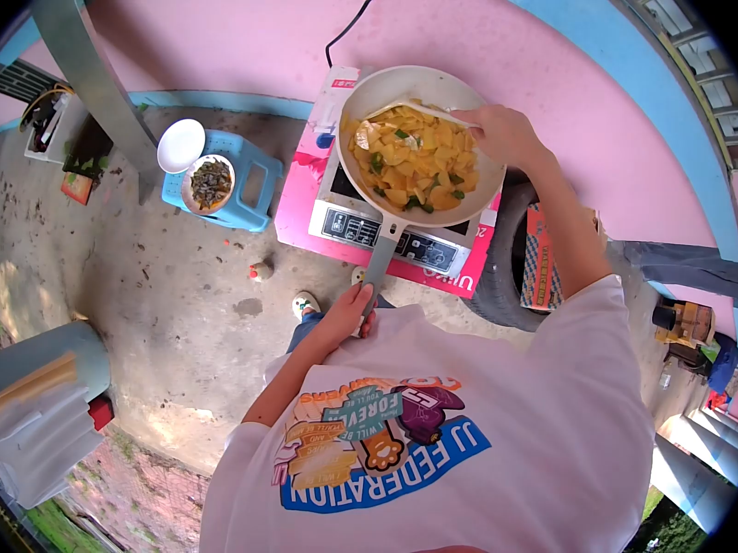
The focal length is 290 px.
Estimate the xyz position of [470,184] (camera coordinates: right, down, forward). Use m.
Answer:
(0.212, -0.191, 0.544)

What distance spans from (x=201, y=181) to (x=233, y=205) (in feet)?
0.49

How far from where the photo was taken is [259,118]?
4.301 feet

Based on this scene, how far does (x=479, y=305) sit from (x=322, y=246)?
872 millimetres

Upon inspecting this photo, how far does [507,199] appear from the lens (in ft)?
3.05

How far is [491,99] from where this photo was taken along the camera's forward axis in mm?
701

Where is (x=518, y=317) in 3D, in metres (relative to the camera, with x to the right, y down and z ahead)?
(0.602, 0.162, 1.025)

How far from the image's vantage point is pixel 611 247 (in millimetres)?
1683

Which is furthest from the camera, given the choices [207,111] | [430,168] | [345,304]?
[207,111]

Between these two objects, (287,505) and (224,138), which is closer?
(287,505)

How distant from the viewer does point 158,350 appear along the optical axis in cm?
138.2

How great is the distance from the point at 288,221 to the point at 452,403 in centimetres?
55.7

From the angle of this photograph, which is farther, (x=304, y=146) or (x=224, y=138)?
(x=224, y=138)

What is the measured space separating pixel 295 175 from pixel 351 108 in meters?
0.23

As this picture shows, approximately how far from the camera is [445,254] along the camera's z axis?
0.61 m

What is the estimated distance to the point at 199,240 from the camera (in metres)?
1.31

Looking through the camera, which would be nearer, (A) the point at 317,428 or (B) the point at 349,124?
(A) the point at 317,428

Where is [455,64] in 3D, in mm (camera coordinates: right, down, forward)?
(265, -632, 640)

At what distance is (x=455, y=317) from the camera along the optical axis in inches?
58.20

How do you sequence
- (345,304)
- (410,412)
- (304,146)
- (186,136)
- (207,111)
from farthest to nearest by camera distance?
(207,111)
(186,136)
(304,146)
(345,304)
(410,412)

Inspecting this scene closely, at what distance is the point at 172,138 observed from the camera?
0.74m

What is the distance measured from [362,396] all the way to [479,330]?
1373mm

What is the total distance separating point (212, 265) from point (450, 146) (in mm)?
1278
